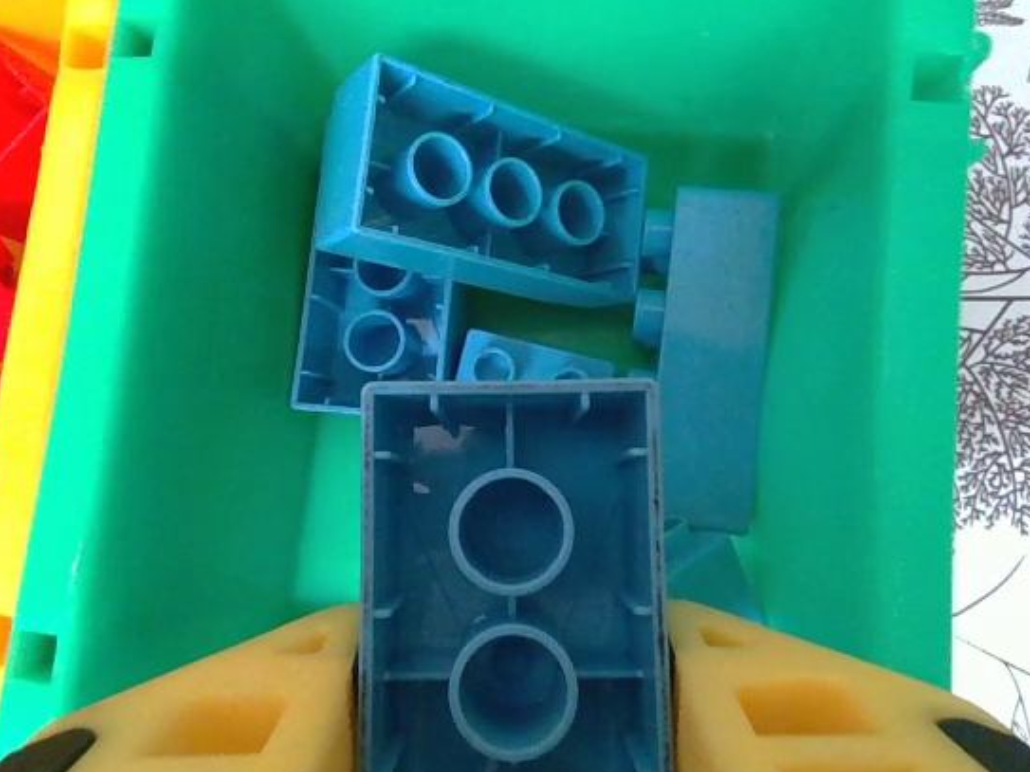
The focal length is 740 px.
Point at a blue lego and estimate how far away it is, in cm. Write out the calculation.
Position in the image: (706, 325)
Opposite edges: (684, 519), (713, 190)
Span in pixels = sqrt((713 - 684)**2 + (519 - 190)**2) = 330 px
Physical span ~ 6.1 cm
Depth = focal length * physical span / span in pixels = 740 * 6.1 / 330 = 13.7 cm
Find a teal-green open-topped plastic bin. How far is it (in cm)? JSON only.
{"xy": [721, 35], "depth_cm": 12.9}
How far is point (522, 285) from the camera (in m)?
0.146
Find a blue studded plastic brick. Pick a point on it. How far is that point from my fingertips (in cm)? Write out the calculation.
Where the fingertips would meet: pixel (512, 640), depth ~ 9.3 cm
Blue studded plastic brick: pixel (516, 672), depth ~ 8.0 cm
Ahead = object depth - fingertip depth = 8.0 - 9.3 = -1.3 cm
Right of the fingertips ~ 0.0 cm
Down from the fingertips ~ -0.1 cm
Distance = sqrt(ahead**2 + right**2 + down**2) = sqrt((-1.3)**2 + 0.0**2 + (-0.1)**2) = 1.3 cm
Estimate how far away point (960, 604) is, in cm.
15.6
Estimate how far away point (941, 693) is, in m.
0.066
